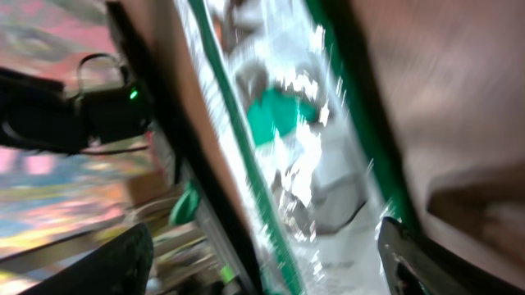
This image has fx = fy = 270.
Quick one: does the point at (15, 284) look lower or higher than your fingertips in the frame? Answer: lower
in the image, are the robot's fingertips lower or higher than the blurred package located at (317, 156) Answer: lower
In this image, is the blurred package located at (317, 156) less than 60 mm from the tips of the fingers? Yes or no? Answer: yes
